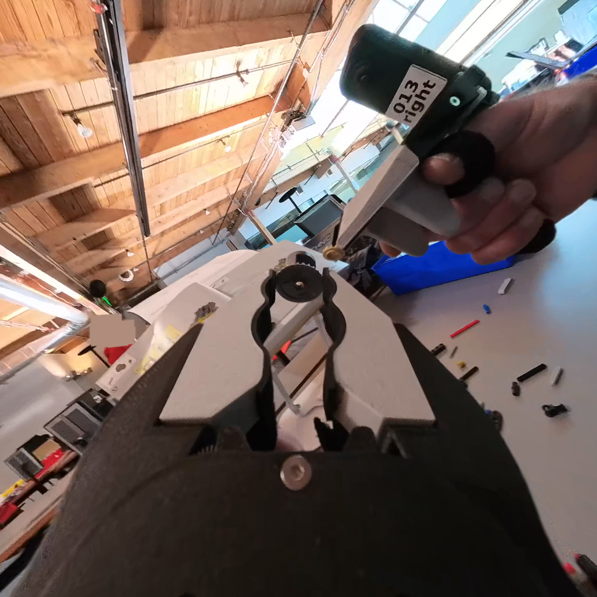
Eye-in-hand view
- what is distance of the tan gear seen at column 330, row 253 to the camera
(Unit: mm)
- 144 mm
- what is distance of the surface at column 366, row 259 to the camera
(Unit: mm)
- 801 mm
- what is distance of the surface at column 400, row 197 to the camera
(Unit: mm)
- 142 mm
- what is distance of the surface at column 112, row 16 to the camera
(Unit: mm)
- 1694 mm
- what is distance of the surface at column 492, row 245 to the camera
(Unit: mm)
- 178 mm
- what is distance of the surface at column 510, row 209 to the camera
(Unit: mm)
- 160 mm
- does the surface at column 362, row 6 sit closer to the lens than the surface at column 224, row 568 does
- no
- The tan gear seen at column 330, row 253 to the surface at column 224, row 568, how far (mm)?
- 129 mm
